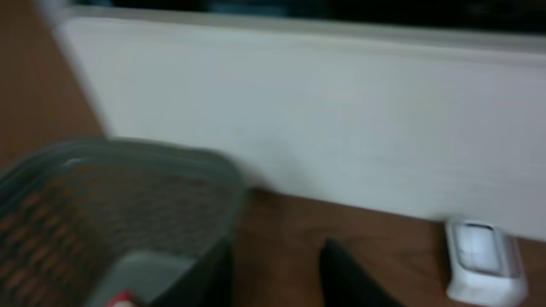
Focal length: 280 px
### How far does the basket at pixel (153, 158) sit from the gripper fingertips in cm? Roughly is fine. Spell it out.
thirty-two centimetres

